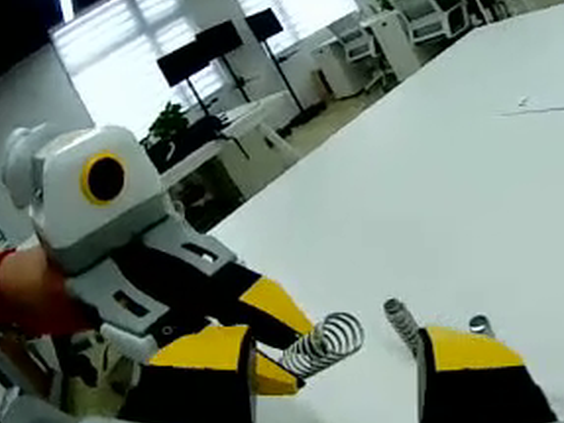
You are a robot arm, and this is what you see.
[request] What's the distance to the surface at (329, 333) from the camera position? Answer in a sentence.
[reply] The depth is 14.5 centimetres.
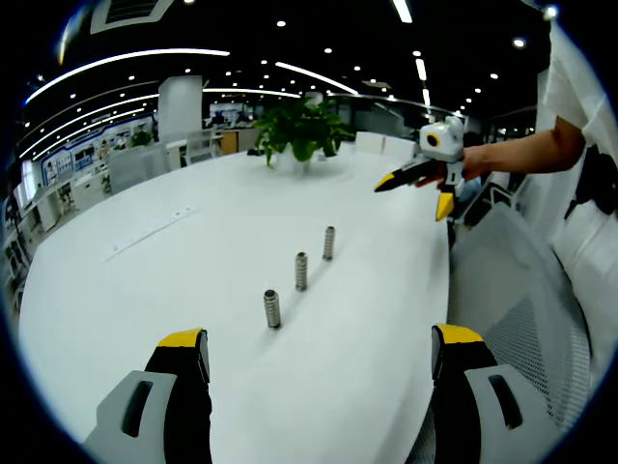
[request] What's the distance to the surface at (302, 354) from the camera position? Answer in a sentence.
[reply] The depth is 19.6 centimetres.
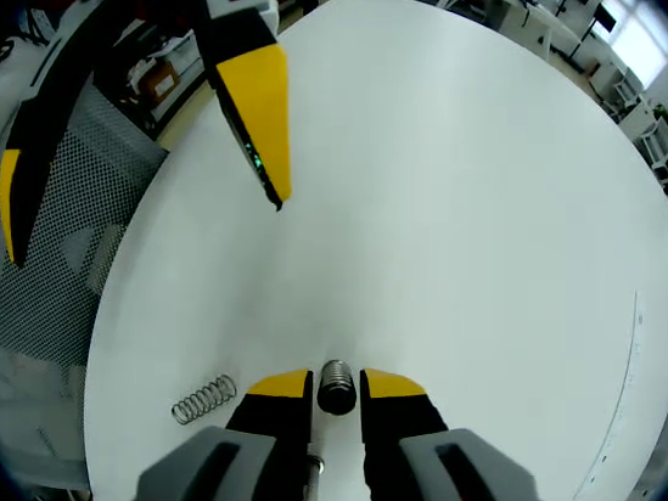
[request] What's the distance to the surface at (225, 418) from the camera position? Answer in a sentence.
[reply] The depth is 13.3 centimetres.
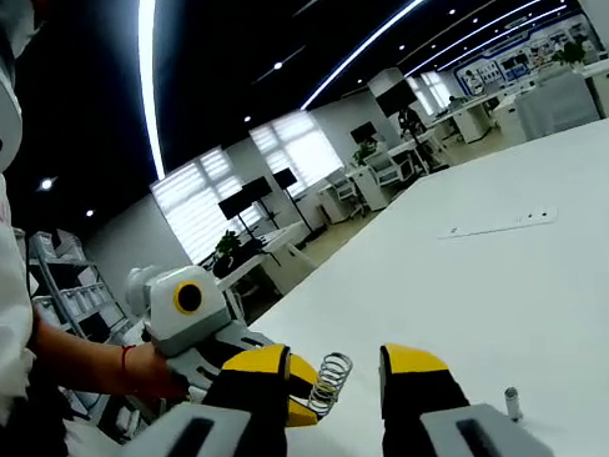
[request] What's the distance to the surface at (421, 209) from the camera position? Answer in a sentence.
[reply] The depth is 84.2 centimetres.
